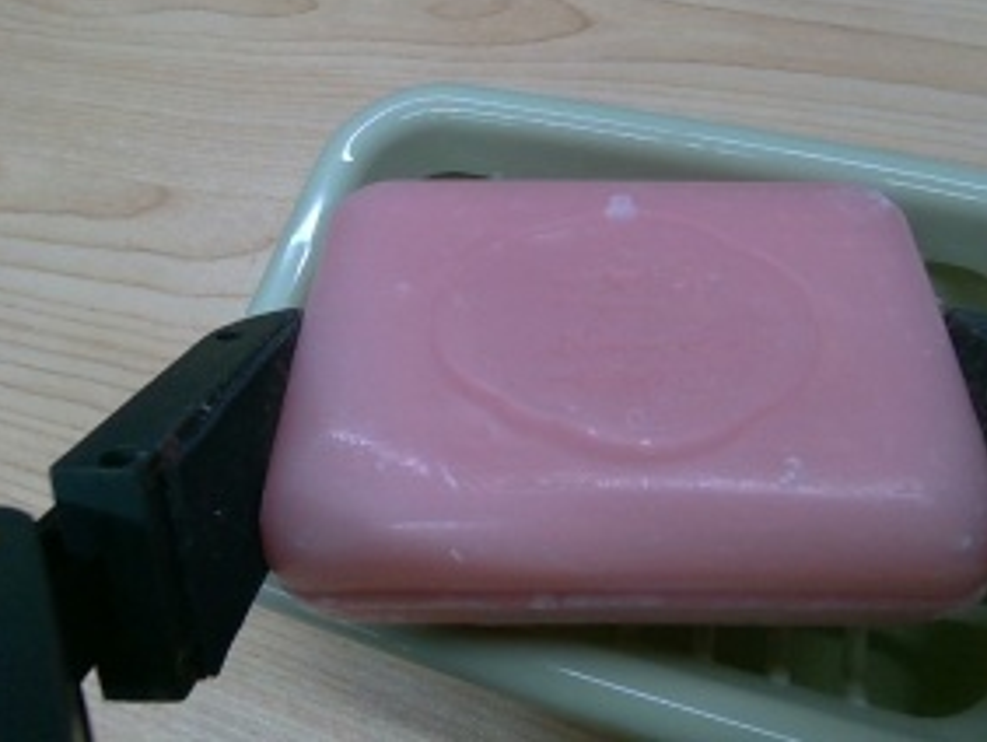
**Question:** Would the soap dish @ [974, 677] be right of centre in a horizontally flipped copy of this image?
**Answer:** no

**Question:** Suppose you trimmed away the right half of the picture. Would most of the soap dish @ [974, 677] remain?
**Answer:** no

